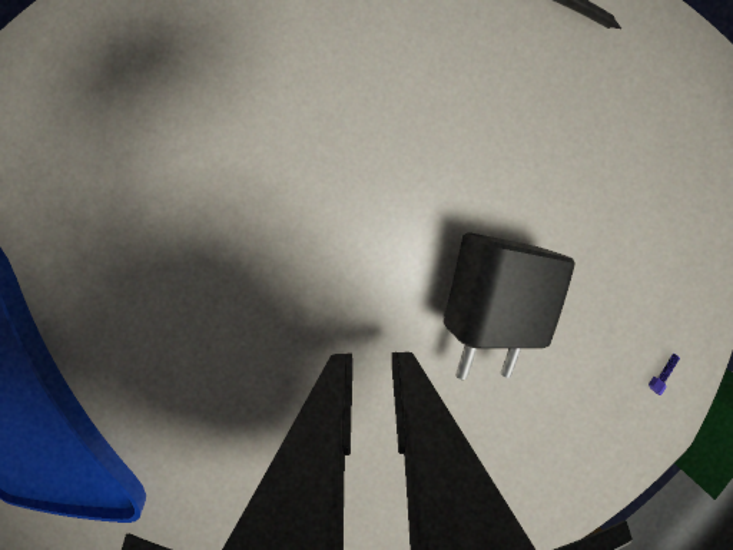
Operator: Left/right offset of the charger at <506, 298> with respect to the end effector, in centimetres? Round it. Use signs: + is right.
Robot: 4
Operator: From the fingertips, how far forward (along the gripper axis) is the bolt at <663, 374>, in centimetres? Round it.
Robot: 2
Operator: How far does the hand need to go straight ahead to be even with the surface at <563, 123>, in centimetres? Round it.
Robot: 4
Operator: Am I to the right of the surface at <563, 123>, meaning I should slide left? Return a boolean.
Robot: false
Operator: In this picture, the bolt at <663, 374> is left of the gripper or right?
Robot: right
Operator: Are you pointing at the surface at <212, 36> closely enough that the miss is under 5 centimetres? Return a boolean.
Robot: false
